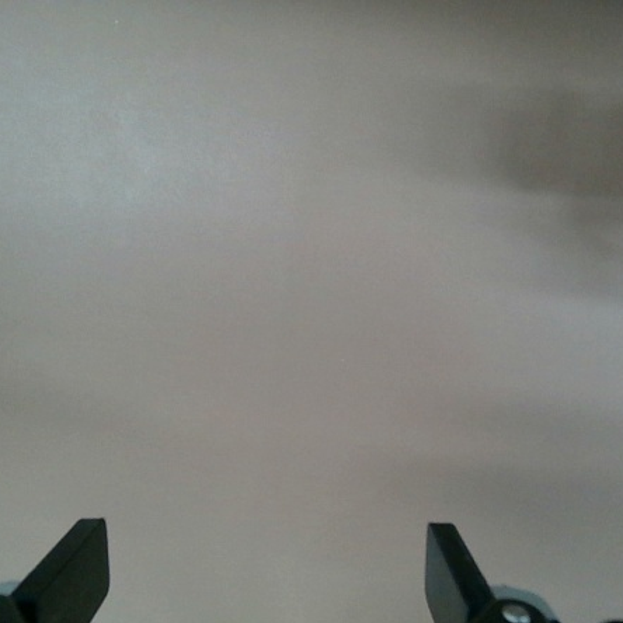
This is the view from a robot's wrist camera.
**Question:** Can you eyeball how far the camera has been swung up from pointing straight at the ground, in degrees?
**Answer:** 7 degrees

